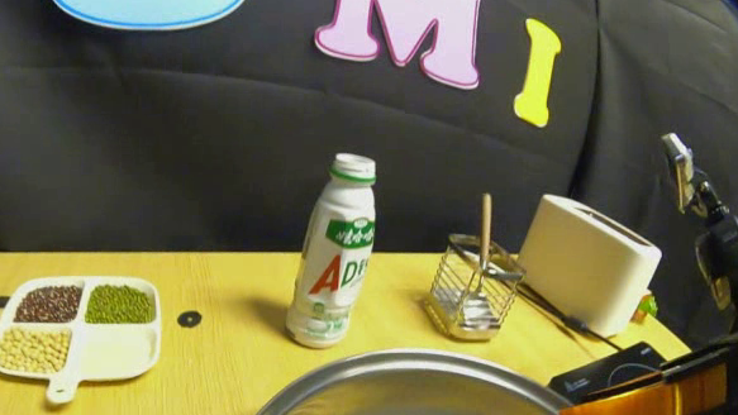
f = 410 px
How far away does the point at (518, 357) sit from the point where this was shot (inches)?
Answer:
17.4
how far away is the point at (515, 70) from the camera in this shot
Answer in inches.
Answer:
32.2
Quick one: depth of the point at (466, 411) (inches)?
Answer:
11.2
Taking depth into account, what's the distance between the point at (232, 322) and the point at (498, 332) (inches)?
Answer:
12.4
